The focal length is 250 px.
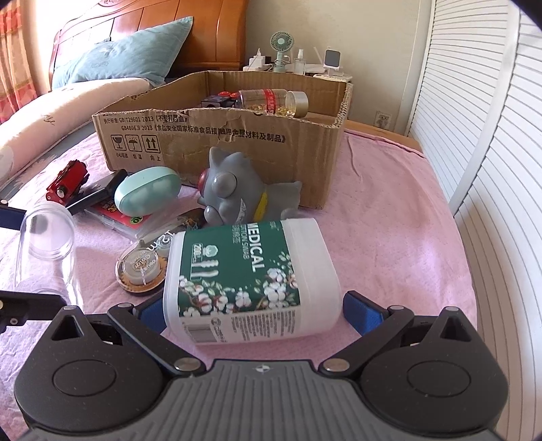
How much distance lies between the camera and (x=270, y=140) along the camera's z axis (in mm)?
173

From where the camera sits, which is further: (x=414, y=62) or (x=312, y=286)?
(x=414, y=62)

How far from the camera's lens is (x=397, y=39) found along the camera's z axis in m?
0.789

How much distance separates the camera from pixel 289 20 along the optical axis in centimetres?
87.8

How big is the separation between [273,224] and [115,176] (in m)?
0.167

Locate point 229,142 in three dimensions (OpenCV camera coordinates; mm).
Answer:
(-27, -69, 185)

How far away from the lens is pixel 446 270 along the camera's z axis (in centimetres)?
16.3

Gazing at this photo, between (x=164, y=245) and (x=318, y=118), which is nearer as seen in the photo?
(x=164, y=245)

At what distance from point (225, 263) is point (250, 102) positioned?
0.807 ft

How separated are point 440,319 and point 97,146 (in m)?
0.441

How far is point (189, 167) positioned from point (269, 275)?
0.145 meters

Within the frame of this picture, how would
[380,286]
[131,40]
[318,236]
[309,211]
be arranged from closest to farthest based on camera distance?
[318,236] → [380,286] → [309,211] → [131,40]

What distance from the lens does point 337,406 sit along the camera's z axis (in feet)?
0.131

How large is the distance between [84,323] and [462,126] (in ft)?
2.720

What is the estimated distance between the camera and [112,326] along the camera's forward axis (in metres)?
0.075

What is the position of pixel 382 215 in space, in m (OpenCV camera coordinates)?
(0.108, -0.016, 0.213)

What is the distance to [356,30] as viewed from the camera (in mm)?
830

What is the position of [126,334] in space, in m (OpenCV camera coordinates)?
(-0.043, 0.032, 0.066)

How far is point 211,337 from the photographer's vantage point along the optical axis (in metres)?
0.112

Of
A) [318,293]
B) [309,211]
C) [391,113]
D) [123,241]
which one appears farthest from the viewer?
[391,113]

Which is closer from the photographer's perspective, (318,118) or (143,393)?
(143,393)

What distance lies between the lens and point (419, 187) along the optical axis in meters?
0.242

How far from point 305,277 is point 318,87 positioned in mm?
341
